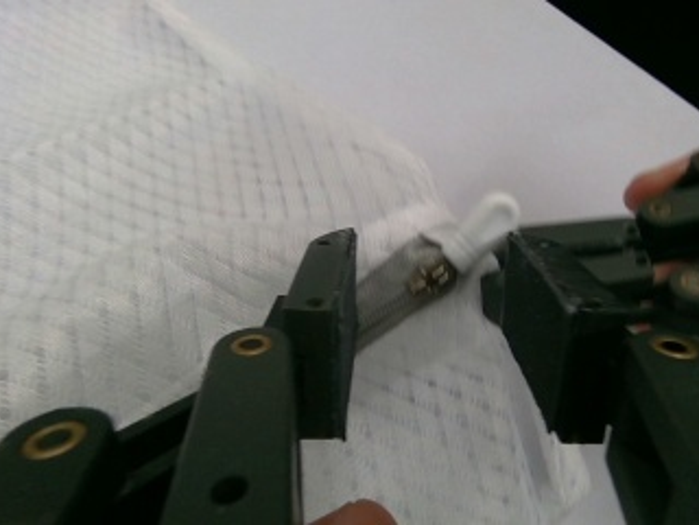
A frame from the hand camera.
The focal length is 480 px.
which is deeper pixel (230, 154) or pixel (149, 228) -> Pixel (230, 154) is the farther one.
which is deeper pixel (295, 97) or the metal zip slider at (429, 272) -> Pixel (295, 97) is the farther one.
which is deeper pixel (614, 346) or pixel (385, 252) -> Pixel (385, 252) is the farther one.
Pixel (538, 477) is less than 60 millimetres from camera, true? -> nope
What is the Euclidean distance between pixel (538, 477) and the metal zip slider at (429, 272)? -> Approximately 72 millimetres.
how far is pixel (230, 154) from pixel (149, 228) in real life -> Roughly 44 millimetres.
